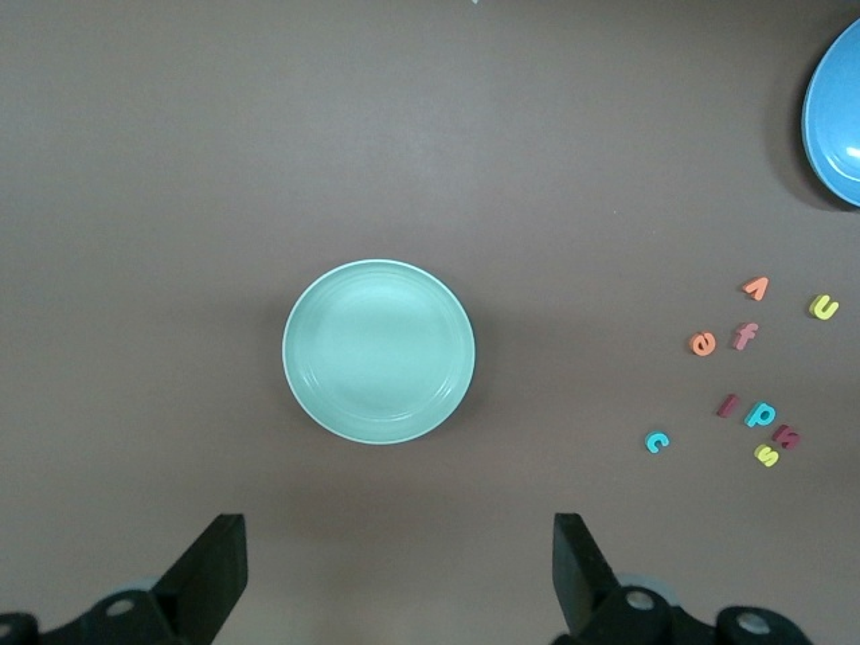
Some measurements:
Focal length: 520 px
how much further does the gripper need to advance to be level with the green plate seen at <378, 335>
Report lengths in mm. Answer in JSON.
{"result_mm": 391}
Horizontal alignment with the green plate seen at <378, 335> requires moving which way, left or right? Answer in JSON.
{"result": "left"}
